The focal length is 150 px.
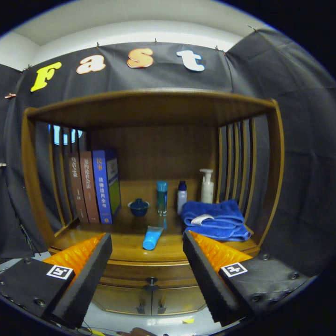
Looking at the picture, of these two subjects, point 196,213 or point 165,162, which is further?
point 165,162

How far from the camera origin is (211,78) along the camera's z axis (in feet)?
2.954

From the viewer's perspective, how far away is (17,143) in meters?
0.684

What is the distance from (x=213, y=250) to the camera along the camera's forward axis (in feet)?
0.322

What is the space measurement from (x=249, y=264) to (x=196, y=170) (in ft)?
1.728

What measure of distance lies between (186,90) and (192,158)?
376 mm

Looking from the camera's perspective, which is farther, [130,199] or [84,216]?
[130,199]

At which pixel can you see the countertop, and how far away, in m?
(125, 240), 0.343 m

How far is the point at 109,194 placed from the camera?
1.429 ft

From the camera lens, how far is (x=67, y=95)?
772 mm

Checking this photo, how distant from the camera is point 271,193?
275 mm

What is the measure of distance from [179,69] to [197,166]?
851 mm

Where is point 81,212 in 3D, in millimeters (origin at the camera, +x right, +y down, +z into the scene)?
(-274, 165, 416)

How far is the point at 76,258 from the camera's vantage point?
0.077 meters

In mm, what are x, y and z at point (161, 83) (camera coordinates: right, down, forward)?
(-19, -642, 865)

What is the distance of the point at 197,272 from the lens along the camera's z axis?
0.287 ft

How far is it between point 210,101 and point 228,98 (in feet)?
0.119

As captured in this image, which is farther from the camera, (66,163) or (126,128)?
(126,128)

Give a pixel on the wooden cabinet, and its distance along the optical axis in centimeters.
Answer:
(150,109), 32.0 centimeters
